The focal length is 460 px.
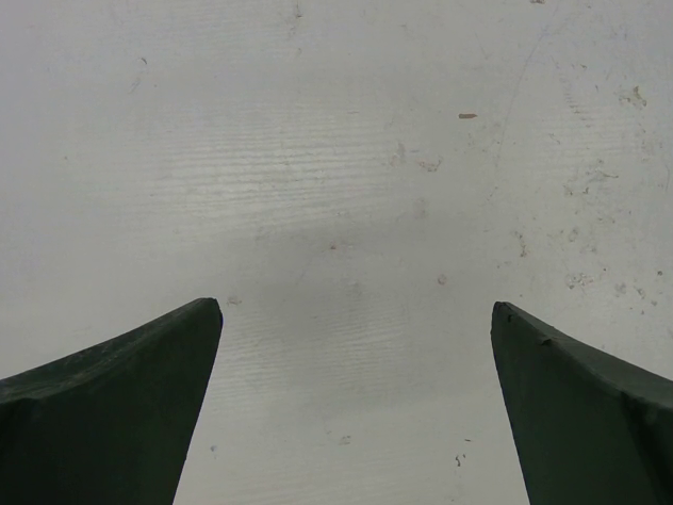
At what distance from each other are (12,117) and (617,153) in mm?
387

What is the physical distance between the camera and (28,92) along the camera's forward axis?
0.280 meters

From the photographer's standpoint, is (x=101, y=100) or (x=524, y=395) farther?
(x=101, y=100)

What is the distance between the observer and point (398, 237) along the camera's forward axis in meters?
0.303

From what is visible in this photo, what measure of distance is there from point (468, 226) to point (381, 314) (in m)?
0.083

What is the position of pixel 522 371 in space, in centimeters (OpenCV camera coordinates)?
(4.7, 3.0, 11.4)

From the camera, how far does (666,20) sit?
30.5 cm

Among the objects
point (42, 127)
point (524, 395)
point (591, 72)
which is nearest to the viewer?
point (524, 395)

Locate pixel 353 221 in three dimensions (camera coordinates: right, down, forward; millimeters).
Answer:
(11, -20, 300)

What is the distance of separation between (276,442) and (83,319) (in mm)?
144

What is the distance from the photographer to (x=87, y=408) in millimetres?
84

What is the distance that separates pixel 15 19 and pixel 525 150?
320 millimetres

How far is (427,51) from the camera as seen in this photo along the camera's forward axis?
295 millimetres

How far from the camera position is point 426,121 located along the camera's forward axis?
0.299m

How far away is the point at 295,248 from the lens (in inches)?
11.76

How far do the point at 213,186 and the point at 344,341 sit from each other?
12.9cm

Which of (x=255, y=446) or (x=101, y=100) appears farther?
(x=255, y=446)

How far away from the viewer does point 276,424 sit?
0.307 meters

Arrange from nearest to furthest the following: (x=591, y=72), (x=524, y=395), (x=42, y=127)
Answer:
(x=524, y=395), (x=42, y=127), (x=591, y=72)

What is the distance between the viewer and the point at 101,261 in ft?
0.953

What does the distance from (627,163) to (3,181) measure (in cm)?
40.3

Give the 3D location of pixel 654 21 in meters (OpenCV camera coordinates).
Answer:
(0.222, -0.161, 0.304)

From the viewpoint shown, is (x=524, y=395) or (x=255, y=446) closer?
(x=524, y=395)
